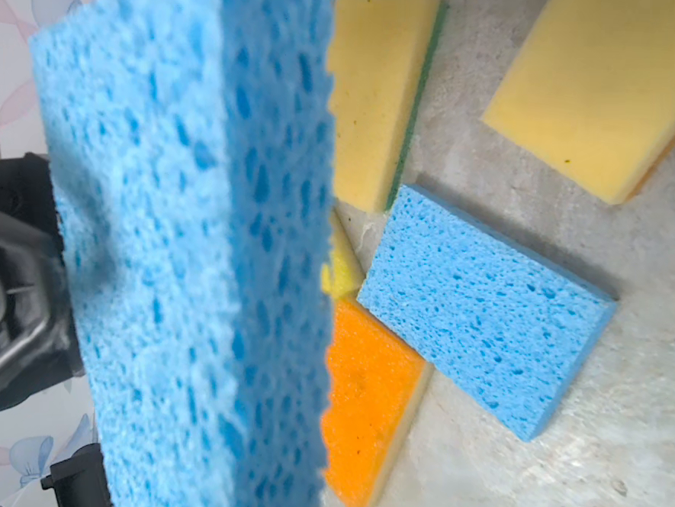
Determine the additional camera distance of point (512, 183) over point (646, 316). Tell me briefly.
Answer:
The range offset of point (512, 183) beyond point (646, 316) is 37 mm.
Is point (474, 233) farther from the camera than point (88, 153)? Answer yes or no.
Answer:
Yes
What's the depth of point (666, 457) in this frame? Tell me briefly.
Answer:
Point (666, 457) appears at a camera distance of 240 mm.
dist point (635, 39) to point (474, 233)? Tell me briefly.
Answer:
The distance separating point (635, 39) and point (474, 233) is roughly 99 mm.
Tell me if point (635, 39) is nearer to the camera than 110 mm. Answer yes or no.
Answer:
No
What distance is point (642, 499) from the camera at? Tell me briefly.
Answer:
The image puts point (642, 499) at a depth of 247 mm.
